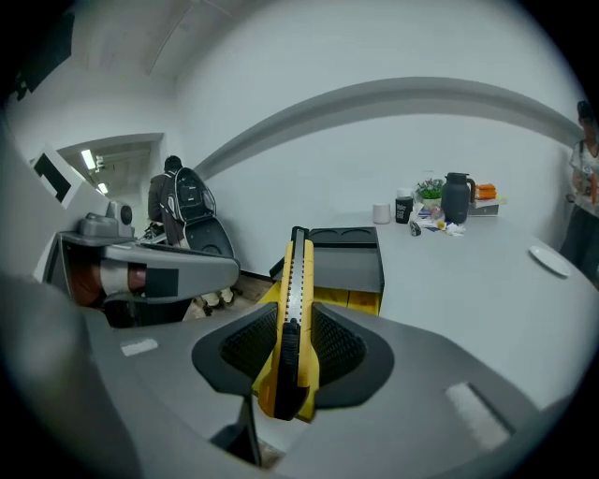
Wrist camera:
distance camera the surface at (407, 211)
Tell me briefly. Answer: The camera is 549 mm from the surface at (407, 211).
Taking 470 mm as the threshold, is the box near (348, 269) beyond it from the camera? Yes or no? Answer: no
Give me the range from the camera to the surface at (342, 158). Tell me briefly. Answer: Depth: 844 mm.
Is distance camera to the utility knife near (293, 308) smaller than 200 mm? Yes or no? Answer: yes
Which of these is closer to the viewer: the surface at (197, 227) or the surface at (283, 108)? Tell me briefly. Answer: The surface at (283, 108), it seems.
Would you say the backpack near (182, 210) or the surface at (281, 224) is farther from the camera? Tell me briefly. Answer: The surface at (281, 224) is deeper.
